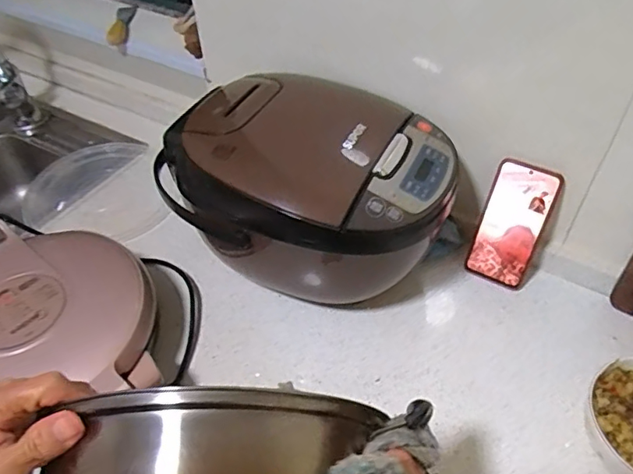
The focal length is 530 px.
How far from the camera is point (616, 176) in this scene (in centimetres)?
60.6

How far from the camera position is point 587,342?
25.74 inches

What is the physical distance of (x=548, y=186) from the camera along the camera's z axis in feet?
2.110

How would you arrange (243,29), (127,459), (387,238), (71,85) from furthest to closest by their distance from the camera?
1. (71,85)
2. (243,29)
3. (387,238)
4. (127,459)

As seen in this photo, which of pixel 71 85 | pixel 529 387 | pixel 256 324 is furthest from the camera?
pixel 71 85

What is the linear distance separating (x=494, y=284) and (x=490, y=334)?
0.259ft

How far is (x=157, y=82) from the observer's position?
959 mm

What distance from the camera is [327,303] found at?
0.672 m

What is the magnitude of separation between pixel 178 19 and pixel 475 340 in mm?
751

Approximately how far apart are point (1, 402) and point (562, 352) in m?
0.588

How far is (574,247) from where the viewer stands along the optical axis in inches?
27.21

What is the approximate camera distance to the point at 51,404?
1.092 ft

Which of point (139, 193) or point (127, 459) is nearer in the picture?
point (127, 459)

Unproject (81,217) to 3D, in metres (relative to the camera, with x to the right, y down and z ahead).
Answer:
(-0.357, -0.029, 0.804)

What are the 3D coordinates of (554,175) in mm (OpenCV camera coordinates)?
(287, -75, 636)

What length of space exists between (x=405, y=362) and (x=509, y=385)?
0.121 m

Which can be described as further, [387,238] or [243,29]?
[243,29]

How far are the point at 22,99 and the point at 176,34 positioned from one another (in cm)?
29.3

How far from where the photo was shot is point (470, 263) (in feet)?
2.371

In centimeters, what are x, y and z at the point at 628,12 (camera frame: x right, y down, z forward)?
(29.5, -21.3, 50.0)

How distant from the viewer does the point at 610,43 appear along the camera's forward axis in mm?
525

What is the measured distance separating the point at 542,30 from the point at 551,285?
33.2 cm

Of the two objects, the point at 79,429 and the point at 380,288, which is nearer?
the point at 79,429
